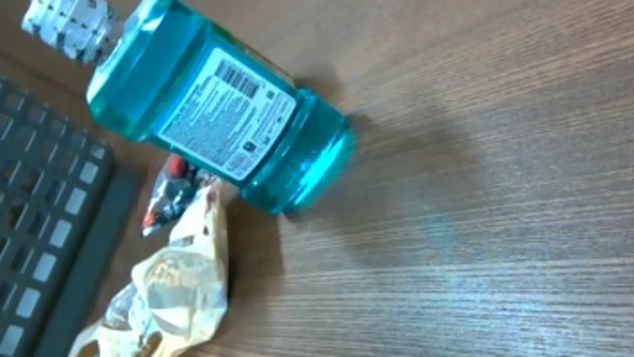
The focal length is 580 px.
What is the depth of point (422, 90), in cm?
31.7
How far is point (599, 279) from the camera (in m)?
0.193
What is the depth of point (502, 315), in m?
0.214
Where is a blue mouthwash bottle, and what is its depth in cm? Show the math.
Position in the image: (186, 93)
Edges: (151, 141), (222, 30)
Size in the image = sqrt((222 - 151)^2 + (141 - 30)^2) = 132 px
Actual size: about 7.1 cm
Distance = focal length * actual size / size in the image = 580 * 7.1 / 132 = 31.2 cm
